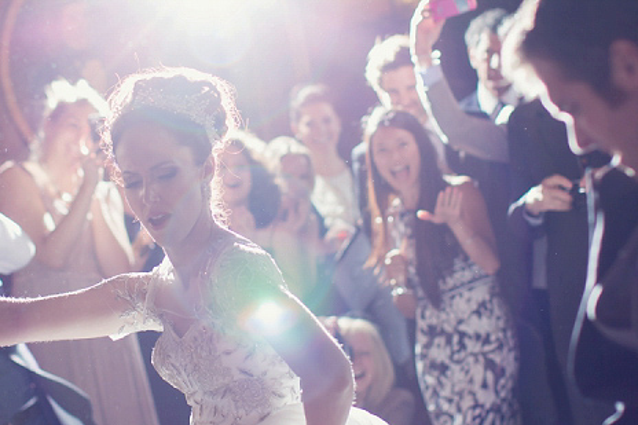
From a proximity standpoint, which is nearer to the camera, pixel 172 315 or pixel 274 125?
pixel 172 315

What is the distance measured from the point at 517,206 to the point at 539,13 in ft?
7.13

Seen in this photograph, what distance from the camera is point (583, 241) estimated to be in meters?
3.16

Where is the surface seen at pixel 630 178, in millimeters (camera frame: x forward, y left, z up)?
(1121, -336, 37)

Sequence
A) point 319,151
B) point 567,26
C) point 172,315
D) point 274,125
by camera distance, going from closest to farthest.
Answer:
point 567,26
point 172,315
point 319,151
point 274,125

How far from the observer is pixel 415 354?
3.44m

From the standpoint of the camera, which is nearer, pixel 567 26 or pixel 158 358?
pixel 567 26

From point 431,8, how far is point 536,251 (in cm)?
94

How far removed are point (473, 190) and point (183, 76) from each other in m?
1.59

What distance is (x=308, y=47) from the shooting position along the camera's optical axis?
6479 mm

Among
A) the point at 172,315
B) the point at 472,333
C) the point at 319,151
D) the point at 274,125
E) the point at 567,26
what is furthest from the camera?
the point at 274,125

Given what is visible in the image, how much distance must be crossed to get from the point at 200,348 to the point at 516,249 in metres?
1.58

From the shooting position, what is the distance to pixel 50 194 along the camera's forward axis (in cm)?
355

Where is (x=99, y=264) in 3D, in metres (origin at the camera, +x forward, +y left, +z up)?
(3.48, 0.74, -0.18)

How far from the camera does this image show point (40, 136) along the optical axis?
364 centimetres

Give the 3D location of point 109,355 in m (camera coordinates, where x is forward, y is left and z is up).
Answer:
(3.47, 0.70, -0.48)

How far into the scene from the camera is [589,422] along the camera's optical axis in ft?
10.6

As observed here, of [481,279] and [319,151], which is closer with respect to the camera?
[481,279]

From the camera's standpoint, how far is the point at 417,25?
3.56 meters

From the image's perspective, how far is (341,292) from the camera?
3771 mm

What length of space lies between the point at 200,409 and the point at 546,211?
1.55 meters

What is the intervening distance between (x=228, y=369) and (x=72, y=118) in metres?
1.87

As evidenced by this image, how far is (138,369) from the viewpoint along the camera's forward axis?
3.47 metres
